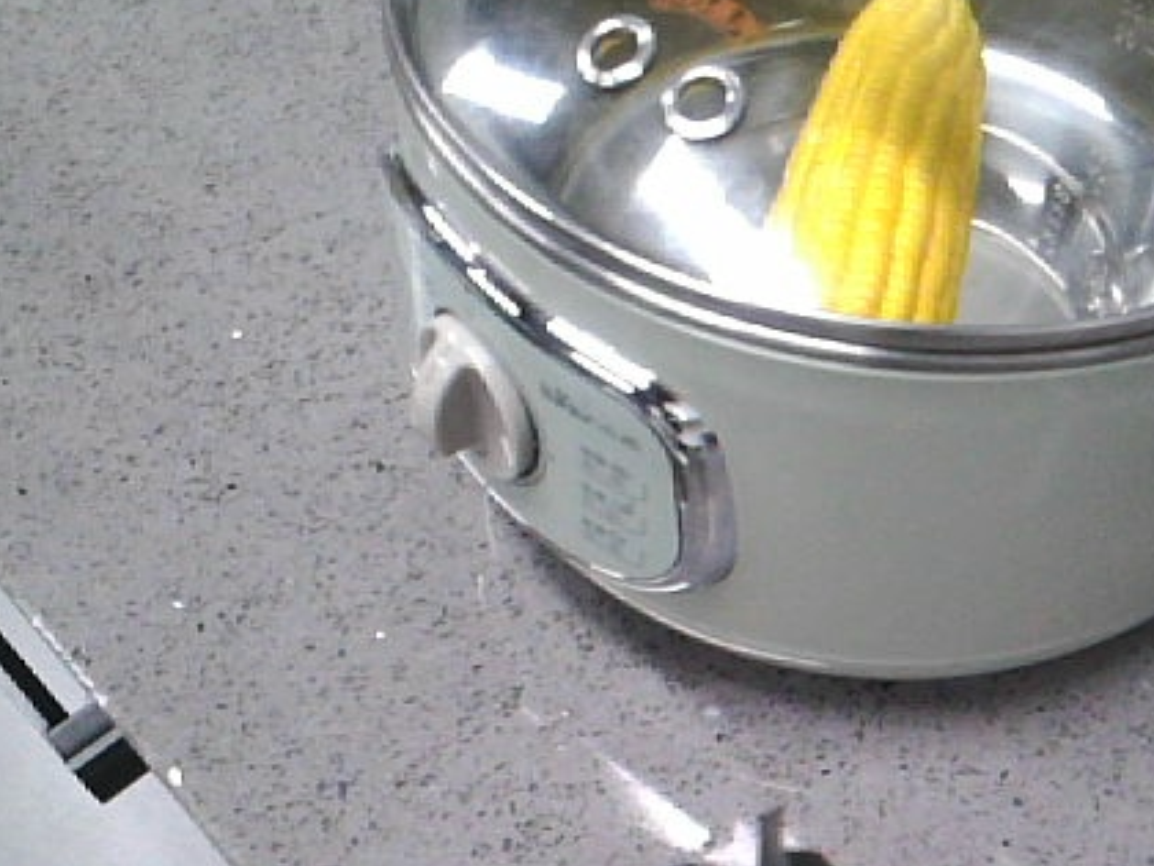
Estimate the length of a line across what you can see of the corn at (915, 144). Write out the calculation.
Physical size ~ 4.5 cm
Edges: (801, 129), (981, 153)
Apparent size = sqrt((981 - 801)**2 + (153 - 129)**2) = 182 px
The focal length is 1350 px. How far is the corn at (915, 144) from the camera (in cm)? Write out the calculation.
Depth = focal length * physical size / apparent size = 1350 * 4.5 / 182 = 33.4 cm
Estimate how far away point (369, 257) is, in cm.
43.9
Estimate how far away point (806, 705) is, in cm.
35.2
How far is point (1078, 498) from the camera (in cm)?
27.1
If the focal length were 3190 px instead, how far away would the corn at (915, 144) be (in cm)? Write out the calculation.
Depth = focal length * physical size / apparent size = 3190 * 4.5 / 182 = 78.9 cm
